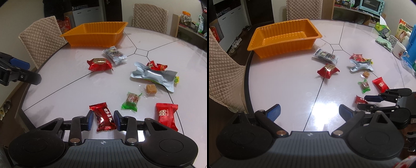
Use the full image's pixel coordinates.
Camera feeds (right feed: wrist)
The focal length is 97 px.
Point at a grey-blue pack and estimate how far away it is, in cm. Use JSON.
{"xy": [325, 56], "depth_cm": 32.0}
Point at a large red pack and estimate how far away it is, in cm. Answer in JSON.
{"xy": [328, 70], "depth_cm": 26.9}
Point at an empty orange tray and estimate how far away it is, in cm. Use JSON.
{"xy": [291, 24], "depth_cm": 42.3}
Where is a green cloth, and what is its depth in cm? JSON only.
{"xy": [385, 43], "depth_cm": 43.6}
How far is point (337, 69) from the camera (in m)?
0.29
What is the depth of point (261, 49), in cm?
29.9
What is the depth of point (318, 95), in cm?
26.3
